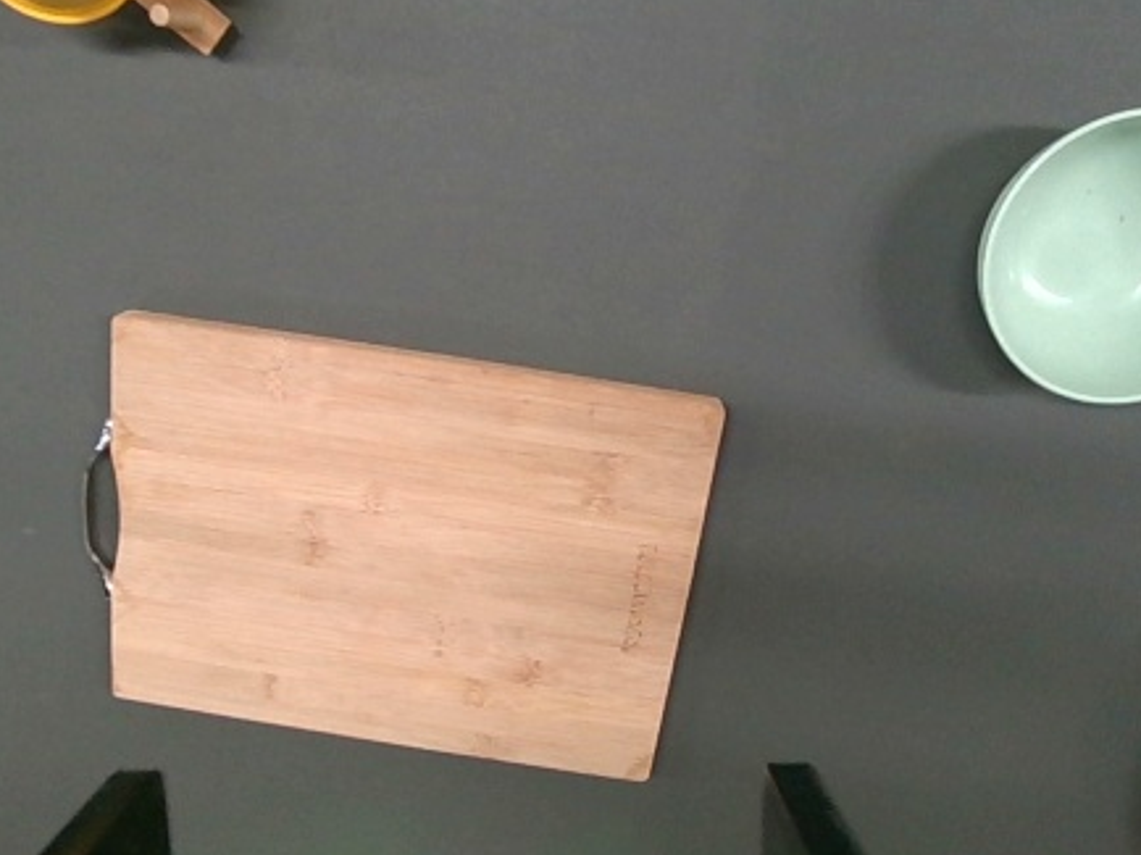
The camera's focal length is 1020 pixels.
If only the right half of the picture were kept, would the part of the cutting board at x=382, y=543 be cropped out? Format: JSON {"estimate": "yes"}
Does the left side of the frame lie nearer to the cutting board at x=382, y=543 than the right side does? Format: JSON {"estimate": "yes"}
